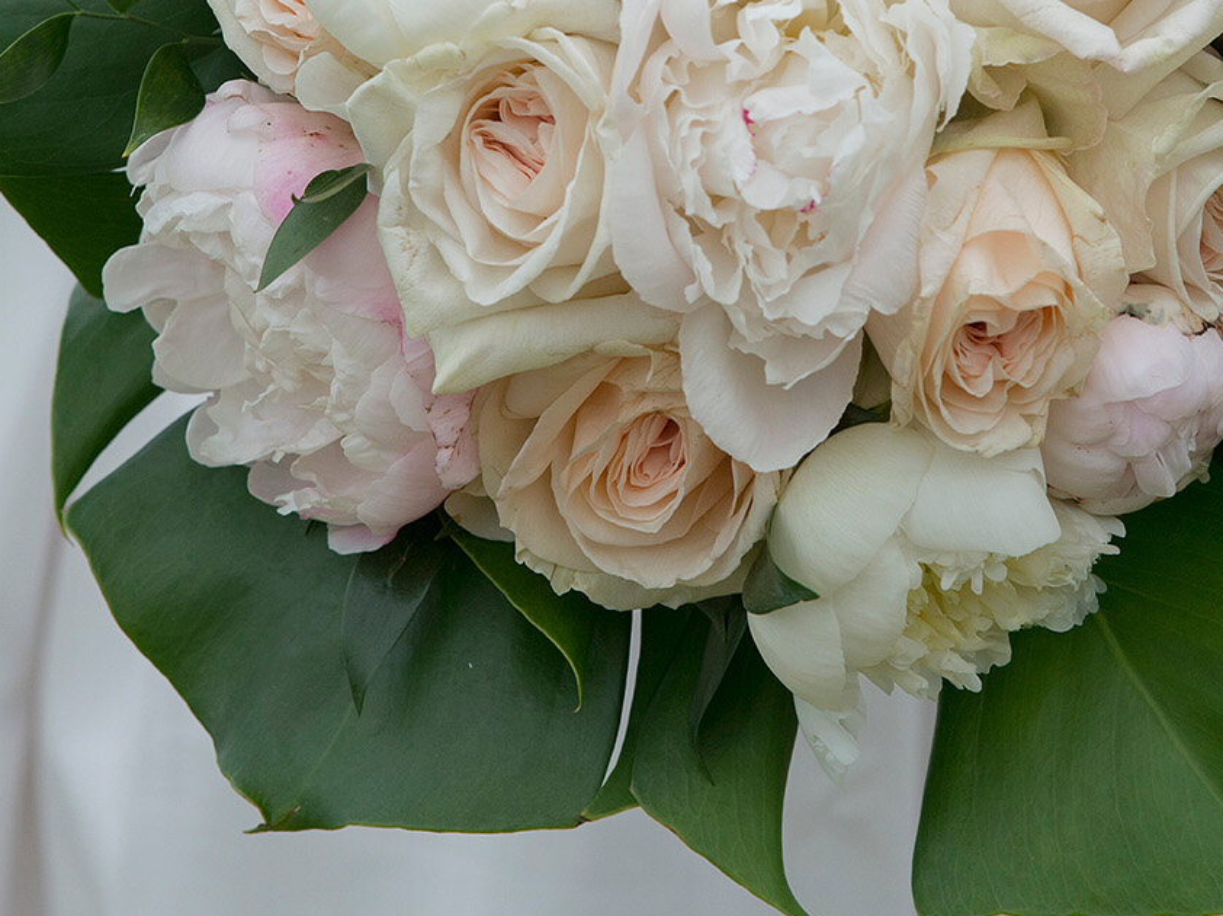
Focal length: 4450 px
Give the 3D distance separating the green leaf at x=295, y=668 and the pink flower at x=292, y=330. Answer in a sentence.
I'd say 10.7cm.
Where along the depth axis is the pink flower at x=292, y=330, counting from the camera? Answer in a sentence.
It's 95.8cm away.
please estimate depth for the green leaf at x=295, y=668
Tell me briefly.
Approximately 102.4cm.
What would a ruler say the pink flower at x=292, y=330 is, lengthwise? Answer in a sentence.
I make the pink flower at x=292, y=330 about 10.0cm.
